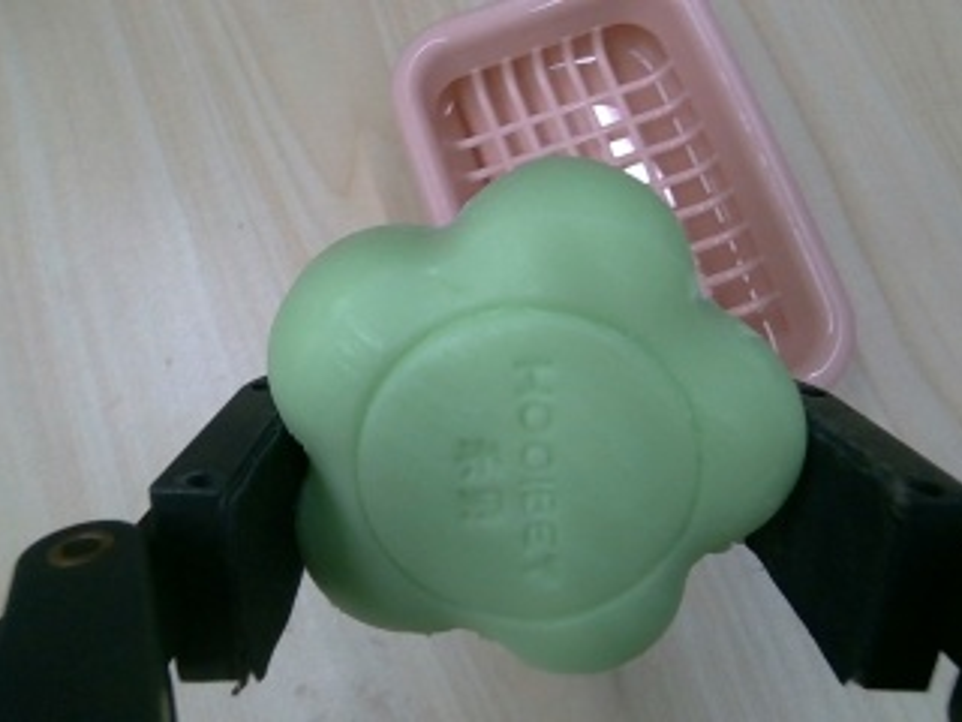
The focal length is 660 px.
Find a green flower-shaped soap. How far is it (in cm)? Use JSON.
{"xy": [545, 416], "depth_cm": 6.8}
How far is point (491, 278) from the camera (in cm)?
6.7
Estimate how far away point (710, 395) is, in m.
0.070
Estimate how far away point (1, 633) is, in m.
0.054
